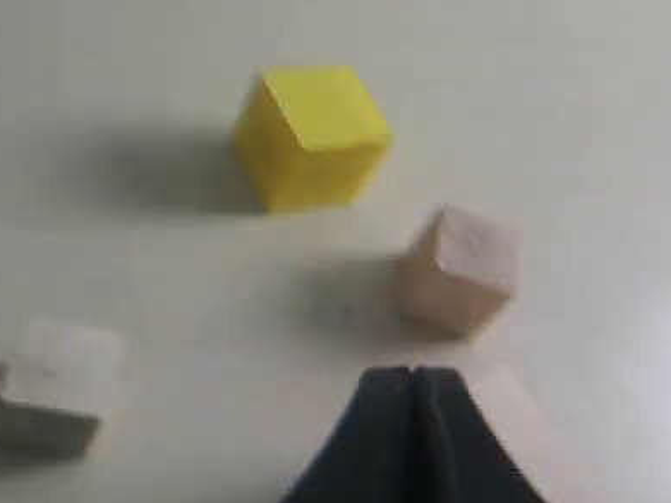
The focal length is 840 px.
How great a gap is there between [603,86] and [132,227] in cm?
41.3

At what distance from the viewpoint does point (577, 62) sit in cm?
67.6

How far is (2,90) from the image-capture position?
46.2 centimetres

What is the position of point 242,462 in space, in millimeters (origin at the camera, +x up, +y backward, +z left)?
(-92, -384, 40)

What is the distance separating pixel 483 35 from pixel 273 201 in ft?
0.914

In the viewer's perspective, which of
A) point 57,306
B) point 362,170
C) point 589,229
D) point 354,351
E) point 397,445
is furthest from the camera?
point 589,229

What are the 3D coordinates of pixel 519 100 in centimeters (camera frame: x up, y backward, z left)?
(11.3, -61.8, -13.7)

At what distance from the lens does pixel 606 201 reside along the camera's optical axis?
0.582m

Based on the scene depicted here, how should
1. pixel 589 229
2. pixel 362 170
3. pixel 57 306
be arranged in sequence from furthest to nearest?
pixel 589 229
pixel 362 170
pixel 57 306

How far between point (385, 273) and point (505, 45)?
273 mm

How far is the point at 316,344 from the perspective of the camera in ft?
1.416

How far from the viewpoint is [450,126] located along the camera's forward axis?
0.572 meters

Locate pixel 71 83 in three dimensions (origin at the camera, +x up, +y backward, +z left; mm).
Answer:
(94, -482, 146)

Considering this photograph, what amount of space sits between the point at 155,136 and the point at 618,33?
1.482 feet

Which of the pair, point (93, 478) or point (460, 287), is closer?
point (93, 478)

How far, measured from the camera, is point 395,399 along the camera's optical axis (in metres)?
0.104

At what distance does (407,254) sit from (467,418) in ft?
1.235

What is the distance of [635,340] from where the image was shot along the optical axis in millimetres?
511

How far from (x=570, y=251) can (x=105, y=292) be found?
290mm

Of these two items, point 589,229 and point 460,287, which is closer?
point 460,287

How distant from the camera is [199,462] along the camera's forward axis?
1.238 ft

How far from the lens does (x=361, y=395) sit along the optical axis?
106mm

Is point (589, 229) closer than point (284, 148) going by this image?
No
